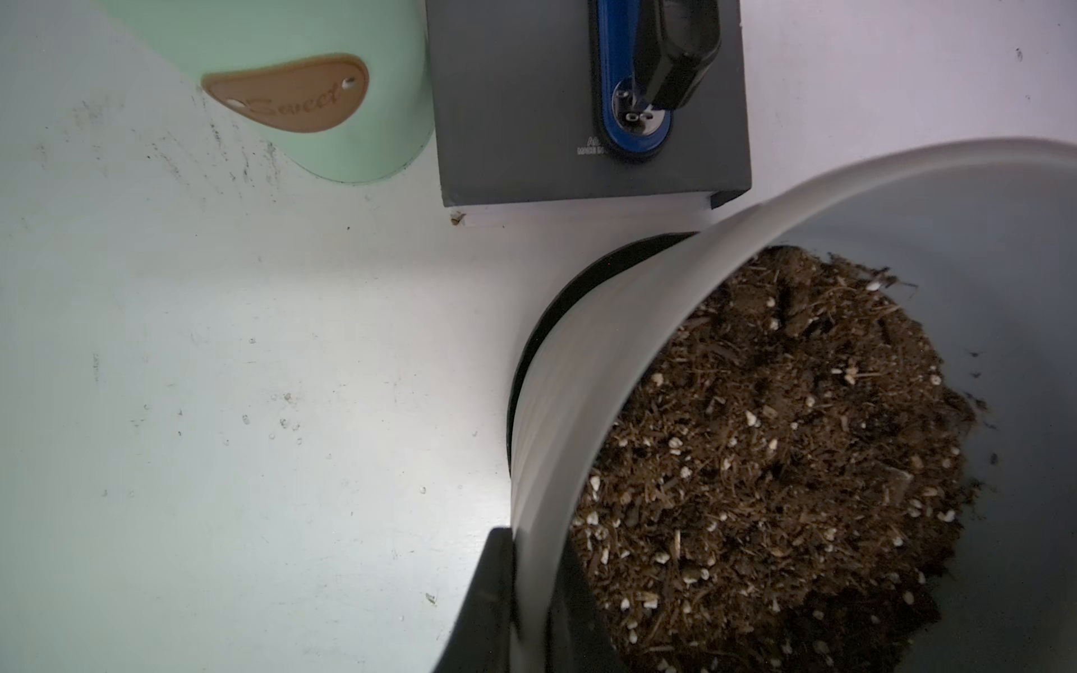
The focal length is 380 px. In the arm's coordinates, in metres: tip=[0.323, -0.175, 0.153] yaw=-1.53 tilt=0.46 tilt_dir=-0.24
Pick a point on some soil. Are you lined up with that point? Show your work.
Soil: at (768, 520)
Spot straight below the gripper: (532, 545)
Offset right in the picture ≈ 0.105 m
Offset up in the picture ≈ -0.025 m, after correcting for the viewing angle (in raw pixels, the point is above the landing spot)
Picture right, in the arm's axes = (cos(yaw), sin(yaw)) = (cos(-1.53), sin(-1.53)) = (0.041, -0.999)
Picture up, in the arm's axes = (-sin(yaw), cos(yaw)) = (0.999, 0.041)
Move = offset right * picture right + offset up * picture up = 0.105 * (0.041, -0.999) + (-0.025) * (0.999, 0.041) = (-0.021, -0.106) m
Target = tip + move = (0.323, -0.175) + (-0.021, -0.106) = (0.302, -0.281) m
Length of the move = sqrt((-0.021)^2 + (-0.106)^2) = 0.108 m
Lined up (within 0.02 m)? 0.108 >= 0.02, so no
